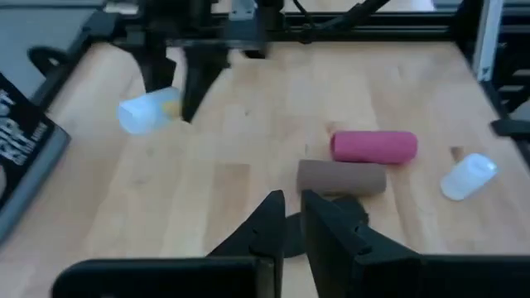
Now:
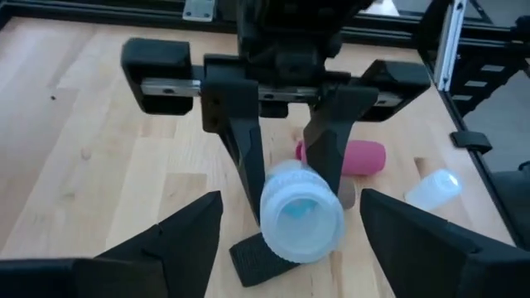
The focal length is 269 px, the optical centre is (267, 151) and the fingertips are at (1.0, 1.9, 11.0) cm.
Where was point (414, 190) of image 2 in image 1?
[447, 177]
